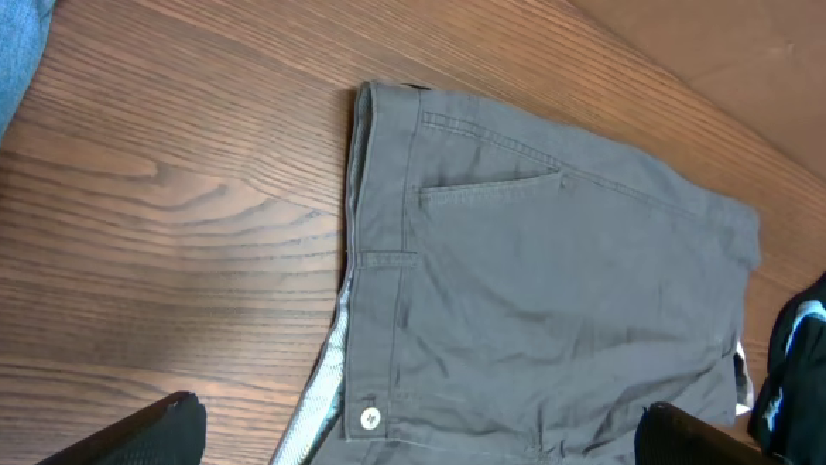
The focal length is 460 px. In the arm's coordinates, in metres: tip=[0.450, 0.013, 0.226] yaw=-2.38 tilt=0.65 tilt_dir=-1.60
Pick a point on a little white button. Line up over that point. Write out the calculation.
Little white button: pixel (369, 416)
Where the gripper would land: (252, 300)
Gap right in the picture ≈ 0.077 m
Gap up in the picture ≈ -0.084 m
Picture right, in the arm's axes = (cos(yaw), sin(yaw)) = (cos(-2.38), sin(-2.38)) = (-0.724, -0.690)
Picture up, in the arm's axes = (-sin(yaw), cos(yaw)) = (0.690, -0.724)
Move = gap right × picture right + gap up × picture up = 0.077 × (-0.724, -0.690) + (-0.084) × (0.690, -0.724) = (-0.114, 0.008) m
Goal = tip + move = (0.450, 0.013) + (-0.114, 0.008) = (0.336, 0.021) m
Length of the move = √((-0.114)² + 0.008²) = 0.114 m
Lined up before moving (within 0.02 m)? 0.114 ≥ 0.02, so no
